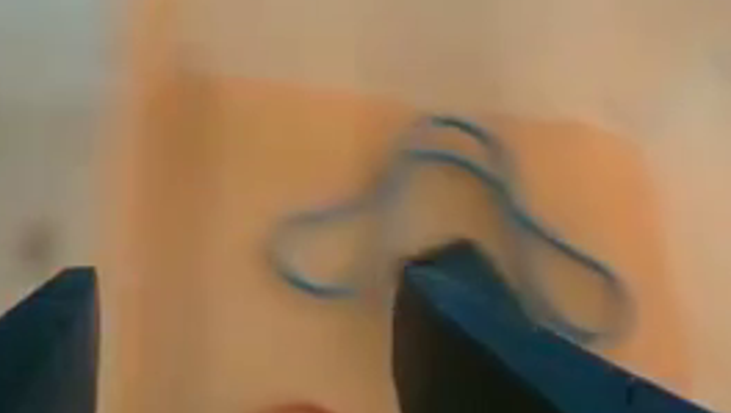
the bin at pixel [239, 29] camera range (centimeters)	27.0
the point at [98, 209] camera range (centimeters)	25.1
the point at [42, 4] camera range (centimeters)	28.1
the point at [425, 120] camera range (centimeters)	29.9
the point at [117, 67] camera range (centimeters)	27.6
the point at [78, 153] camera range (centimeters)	25.8
